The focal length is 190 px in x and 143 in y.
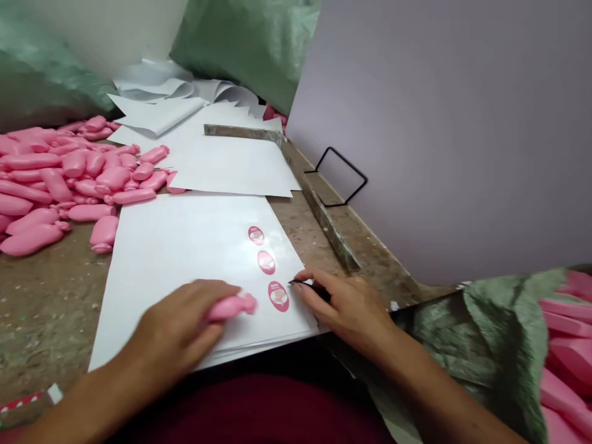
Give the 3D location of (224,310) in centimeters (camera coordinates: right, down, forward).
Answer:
(-6.7, 11.1, 17.2)

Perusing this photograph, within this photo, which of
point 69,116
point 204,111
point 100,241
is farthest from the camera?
point 204,111

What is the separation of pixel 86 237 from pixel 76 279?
91mm

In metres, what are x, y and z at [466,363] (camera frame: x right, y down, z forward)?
(0.204, 0.236, 0.306)

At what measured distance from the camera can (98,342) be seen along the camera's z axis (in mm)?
167

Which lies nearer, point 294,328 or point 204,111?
point 294,328

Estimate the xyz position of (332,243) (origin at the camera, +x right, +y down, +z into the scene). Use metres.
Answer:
(0.058, 0.049, 0.361)

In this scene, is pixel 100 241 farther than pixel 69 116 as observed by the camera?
No

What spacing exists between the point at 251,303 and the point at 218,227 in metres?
0.175

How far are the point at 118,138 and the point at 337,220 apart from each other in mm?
609

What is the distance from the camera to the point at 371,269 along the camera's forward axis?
0.355 meters

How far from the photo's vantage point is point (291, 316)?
24.9cm

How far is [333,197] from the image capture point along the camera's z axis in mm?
454

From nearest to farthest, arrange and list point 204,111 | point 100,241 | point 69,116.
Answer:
point 100,241 < point 69,116 < point 204,111

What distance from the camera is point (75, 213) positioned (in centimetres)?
24.8

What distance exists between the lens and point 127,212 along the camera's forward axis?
28.0 centimetres

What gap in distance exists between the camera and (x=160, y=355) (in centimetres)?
12.6

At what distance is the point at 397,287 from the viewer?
0.345 metres

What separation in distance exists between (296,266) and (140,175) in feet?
1.228

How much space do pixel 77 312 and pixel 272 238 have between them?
0.303 meters

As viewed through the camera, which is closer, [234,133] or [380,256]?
[380,256]

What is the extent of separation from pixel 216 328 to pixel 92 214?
32.3 centimetres

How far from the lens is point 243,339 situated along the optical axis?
0.696 feet
